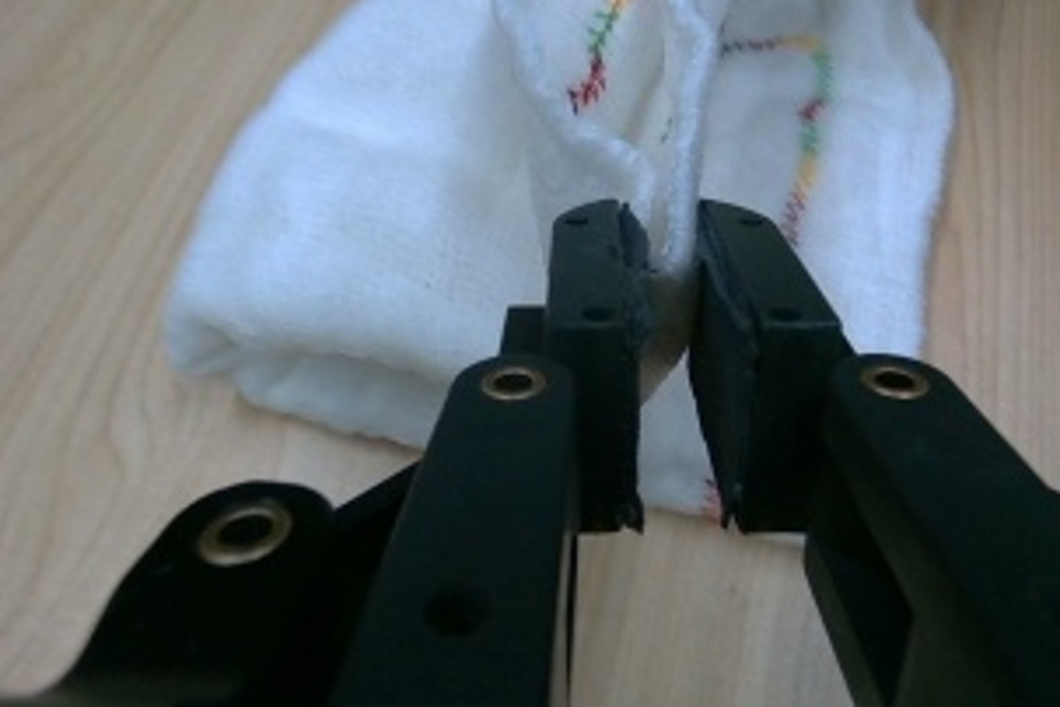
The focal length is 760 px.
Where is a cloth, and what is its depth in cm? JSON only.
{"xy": [575, 57], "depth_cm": 11.5}
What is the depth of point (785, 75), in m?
0.19
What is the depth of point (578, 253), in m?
0.09
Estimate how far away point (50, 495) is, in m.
0.15
